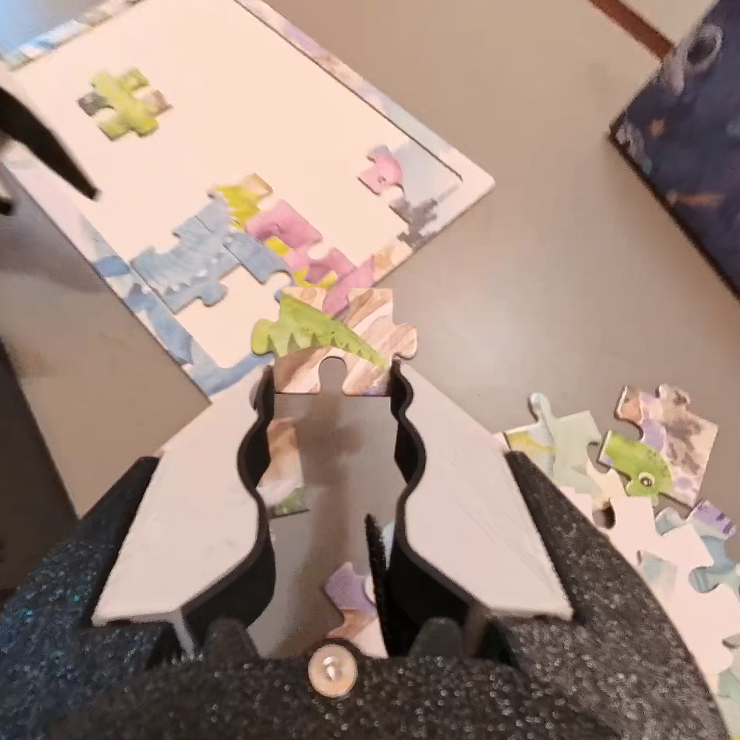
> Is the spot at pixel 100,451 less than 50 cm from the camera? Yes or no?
Yes.
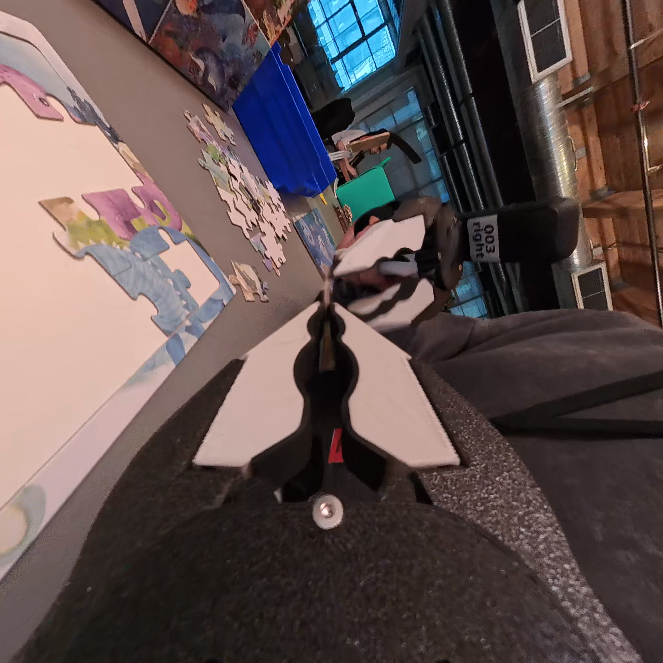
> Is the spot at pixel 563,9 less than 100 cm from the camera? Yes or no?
No.
